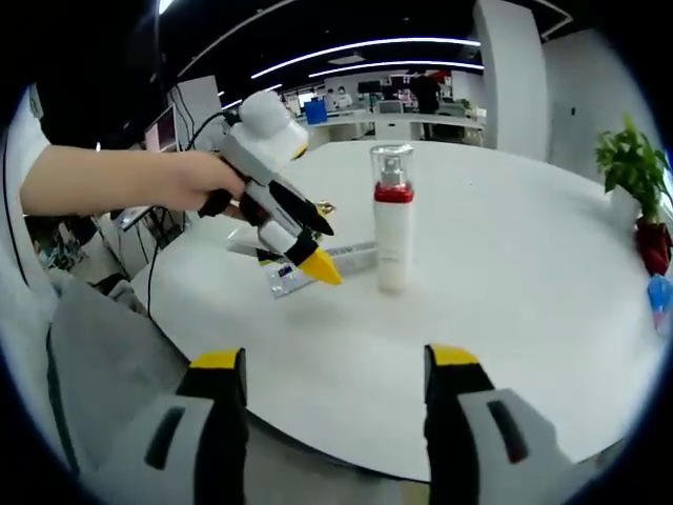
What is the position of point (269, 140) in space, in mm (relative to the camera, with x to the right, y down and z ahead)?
(-56, -95, 168)

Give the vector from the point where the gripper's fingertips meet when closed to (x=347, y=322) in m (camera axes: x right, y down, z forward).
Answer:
(0.003, 0.025, 0.112)

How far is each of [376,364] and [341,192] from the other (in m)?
0.427

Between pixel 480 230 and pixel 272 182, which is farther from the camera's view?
pixel 480 230

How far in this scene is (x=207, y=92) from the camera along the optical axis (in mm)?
3157

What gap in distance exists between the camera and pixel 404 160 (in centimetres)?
17.7

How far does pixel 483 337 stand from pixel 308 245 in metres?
0.207

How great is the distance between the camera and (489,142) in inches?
77.57

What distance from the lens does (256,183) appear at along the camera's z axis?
0.187m

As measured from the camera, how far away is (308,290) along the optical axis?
28.8 cm

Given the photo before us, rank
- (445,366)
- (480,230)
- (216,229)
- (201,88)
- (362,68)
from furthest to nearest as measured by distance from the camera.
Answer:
1. (362,68)
2. (201,88)
3. (216,229)
4. (480,230)
5. (445,366)

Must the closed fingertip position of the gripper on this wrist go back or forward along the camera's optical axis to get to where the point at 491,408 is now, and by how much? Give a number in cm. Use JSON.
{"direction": "back", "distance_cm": 8.4}

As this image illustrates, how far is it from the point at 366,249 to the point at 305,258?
0.400ft

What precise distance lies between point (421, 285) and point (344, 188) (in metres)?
0.356

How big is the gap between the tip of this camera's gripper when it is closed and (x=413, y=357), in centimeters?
10.5

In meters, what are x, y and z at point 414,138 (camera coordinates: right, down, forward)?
(0.922, -1.295, 2.184)

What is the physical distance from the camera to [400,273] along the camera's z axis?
243mm

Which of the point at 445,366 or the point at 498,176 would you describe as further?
the point at 498,176

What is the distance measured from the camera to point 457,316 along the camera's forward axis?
21.5 cm

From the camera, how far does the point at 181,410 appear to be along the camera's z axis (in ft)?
0.153

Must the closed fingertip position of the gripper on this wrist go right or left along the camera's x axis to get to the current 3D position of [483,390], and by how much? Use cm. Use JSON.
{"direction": "right", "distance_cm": 4.4}

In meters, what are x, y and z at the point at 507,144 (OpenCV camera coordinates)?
(1.954, -1.202, 1.701)

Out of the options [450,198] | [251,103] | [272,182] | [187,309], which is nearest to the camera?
[251,103]

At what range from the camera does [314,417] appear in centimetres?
15.7

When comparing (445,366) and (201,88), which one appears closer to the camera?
(445,366)

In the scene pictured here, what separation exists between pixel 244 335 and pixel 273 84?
5.891m

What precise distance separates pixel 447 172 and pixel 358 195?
30.3 cm
